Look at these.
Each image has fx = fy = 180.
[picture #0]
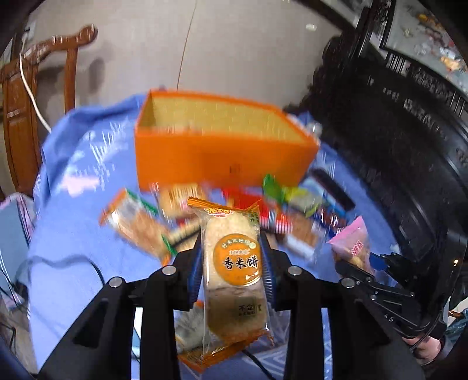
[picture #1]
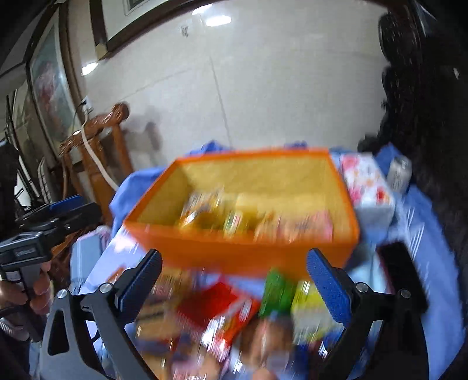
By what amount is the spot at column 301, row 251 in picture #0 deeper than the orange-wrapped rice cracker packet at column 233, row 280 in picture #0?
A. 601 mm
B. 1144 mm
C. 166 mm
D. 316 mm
C
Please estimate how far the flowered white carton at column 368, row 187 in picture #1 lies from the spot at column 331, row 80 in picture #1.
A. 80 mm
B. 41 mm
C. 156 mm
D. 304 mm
D
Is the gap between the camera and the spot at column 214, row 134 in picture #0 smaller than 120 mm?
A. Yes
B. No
B
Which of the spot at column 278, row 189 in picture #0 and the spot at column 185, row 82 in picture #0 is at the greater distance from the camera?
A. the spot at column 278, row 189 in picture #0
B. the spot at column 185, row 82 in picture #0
B
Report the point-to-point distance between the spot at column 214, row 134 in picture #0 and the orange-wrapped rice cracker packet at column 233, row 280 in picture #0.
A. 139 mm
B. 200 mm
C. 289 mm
B
